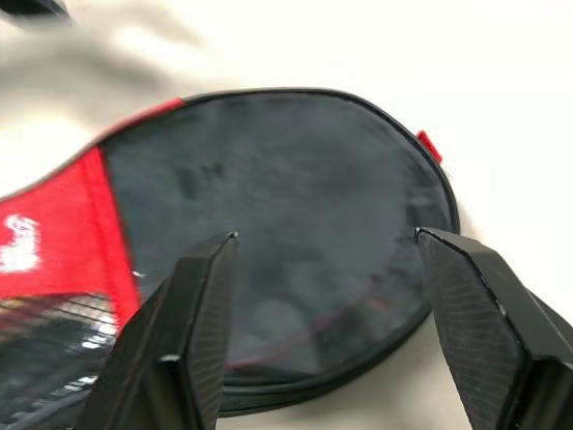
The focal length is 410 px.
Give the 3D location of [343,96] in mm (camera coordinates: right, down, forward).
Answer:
(33, -70, 239)

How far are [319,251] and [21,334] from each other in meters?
0.124

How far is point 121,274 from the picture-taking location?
0.558 ft

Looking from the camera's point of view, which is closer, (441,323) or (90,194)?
(441,323)

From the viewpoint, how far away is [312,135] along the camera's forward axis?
0.740 ft

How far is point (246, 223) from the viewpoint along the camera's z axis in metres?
0.196

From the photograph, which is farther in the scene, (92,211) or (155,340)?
(92,211)

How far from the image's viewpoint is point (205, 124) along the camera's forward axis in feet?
0.754

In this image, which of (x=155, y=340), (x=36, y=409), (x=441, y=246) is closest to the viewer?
(x=155, y=340)

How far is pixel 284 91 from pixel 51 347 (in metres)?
0.176

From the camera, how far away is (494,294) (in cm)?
6.9

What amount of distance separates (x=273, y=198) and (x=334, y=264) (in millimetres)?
47

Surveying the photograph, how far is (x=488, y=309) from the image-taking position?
0.228ft

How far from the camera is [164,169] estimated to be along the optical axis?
0.690 ft

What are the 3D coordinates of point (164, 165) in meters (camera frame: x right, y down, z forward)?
(-0.064, -0.026, 0.212)

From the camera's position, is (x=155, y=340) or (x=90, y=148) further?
(x=90, y=148)

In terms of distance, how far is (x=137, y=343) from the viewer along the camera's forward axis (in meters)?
0.064

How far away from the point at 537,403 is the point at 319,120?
0.188 m

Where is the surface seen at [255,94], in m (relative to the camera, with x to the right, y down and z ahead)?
(-0.019, -0.072, 0.243)

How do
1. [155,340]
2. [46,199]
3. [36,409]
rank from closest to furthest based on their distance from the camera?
[155,340] → [36,409] → [46,199]

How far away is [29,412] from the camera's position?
0.461ft

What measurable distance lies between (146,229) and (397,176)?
126 millimetres

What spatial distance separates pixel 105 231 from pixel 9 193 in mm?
86
